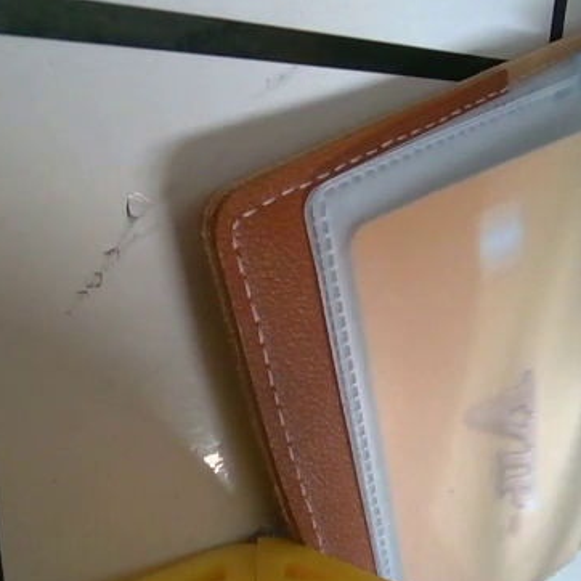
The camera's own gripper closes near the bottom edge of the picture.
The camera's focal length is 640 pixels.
> Robot, how far are your fingertips from the pale orange credit card?
A. 0.117 m
B. 0.054 m
C. 0.025 m
D. 0.012 m
B
